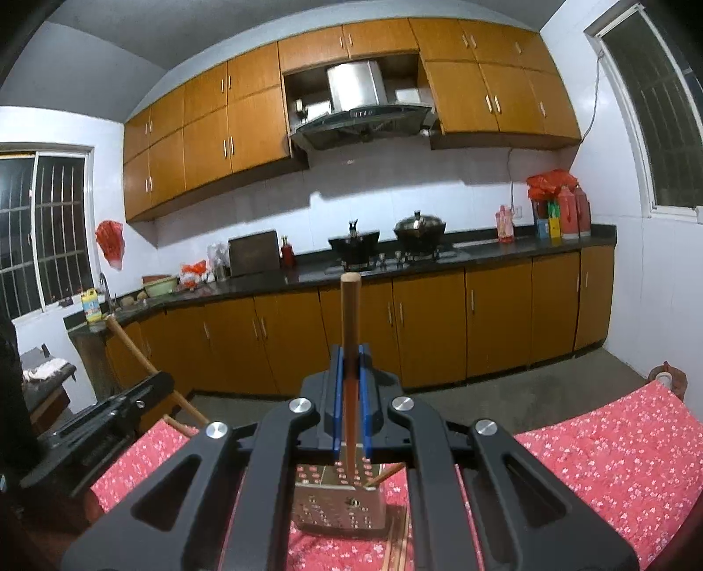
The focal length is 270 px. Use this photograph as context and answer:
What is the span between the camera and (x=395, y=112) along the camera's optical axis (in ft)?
4.16

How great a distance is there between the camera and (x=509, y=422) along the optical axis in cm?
104.9

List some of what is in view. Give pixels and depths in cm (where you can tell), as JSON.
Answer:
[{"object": "red floral tablecloth", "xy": [615, 453]}, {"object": "thin wooden stick", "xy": [387, 475], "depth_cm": 18.6}, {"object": "perforated metal utensil holder", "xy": [338, 503], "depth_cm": 21.9}]

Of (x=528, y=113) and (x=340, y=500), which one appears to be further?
(x=528, y=113)

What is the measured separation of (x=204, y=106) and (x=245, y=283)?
1343 millimetres

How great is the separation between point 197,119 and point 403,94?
152.0 centimetres

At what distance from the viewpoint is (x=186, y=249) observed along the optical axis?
6.791ft

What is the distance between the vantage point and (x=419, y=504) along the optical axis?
0.148ft

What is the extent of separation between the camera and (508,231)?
5.341 feet

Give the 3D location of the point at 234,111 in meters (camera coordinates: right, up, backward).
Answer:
(-0.768, 1.167, -1.398)

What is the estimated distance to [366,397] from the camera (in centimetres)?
8.5

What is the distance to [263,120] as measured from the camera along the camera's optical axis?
1400mm

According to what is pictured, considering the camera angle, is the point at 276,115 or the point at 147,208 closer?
the point at 276,115

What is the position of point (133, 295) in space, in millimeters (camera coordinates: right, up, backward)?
(-1841, -76, -1753)

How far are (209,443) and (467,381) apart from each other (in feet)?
5.57

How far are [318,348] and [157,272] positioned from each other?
72.73 inches

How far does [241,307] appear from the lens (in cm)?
146.6

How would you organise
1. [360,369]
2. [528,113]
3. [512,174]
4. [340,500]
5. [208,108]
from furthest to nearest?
[512,174] > [208,108] > [528,113] > [340,500] > [360,369]
